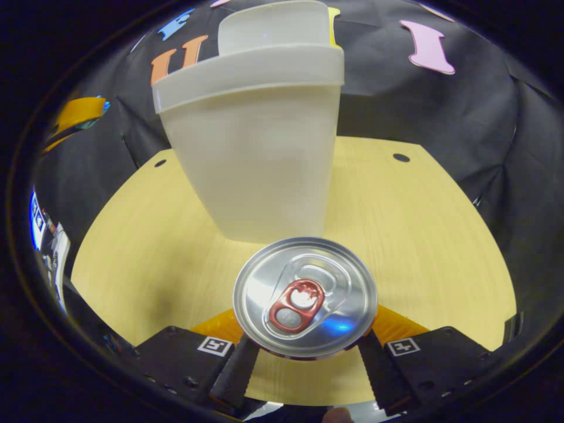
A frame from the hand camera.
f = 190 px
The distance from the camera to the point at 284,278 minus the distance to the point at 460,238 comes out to -13.7 cm.
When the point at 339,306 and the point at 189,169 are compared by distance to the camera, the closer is the point at 339,306.
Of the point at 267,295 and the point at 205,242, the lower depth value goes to the point at 267,295.
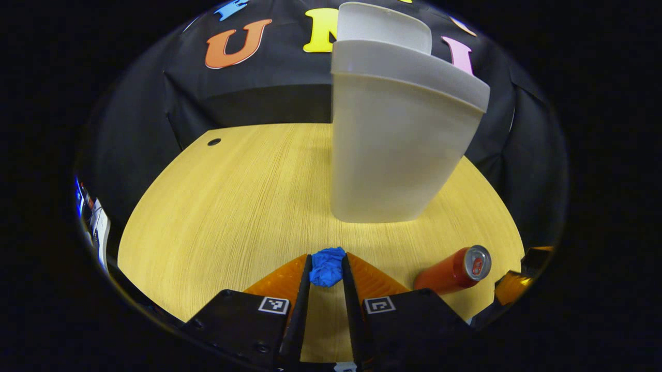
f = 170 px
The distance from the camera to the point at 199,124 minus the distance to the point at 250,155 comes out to 18.1 cm.
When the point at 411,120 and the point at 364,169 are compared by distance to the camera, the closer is the point at 411,120.
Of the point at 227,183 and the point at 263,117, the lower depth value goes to the point at 227,183.
